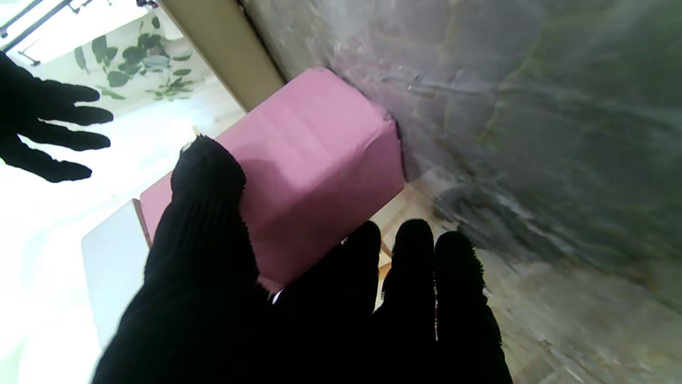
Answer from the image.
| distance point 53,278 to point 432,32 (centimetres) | 71 |
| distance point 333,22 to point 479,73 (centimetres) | 6 |
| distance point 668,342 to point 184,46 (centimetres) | 116 |
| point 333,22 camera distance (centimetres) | 10 |
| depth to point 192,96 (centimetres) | 83 |
